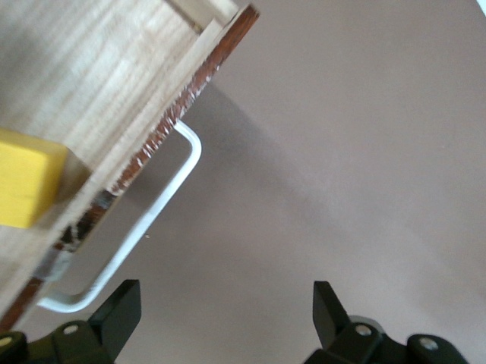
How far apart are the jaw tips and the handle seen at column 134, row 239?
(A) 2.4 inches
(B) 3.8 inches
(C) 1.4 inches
(B)

